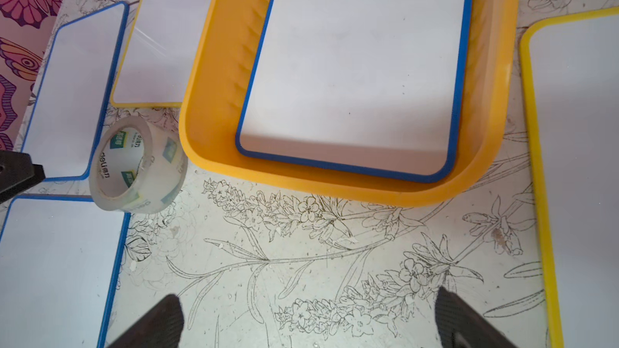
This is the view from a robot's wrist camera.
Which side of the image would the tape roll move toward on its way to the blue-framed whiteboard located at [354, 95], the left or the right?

Right.

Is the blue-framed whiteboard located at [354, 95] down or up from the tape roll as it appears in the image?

Up.

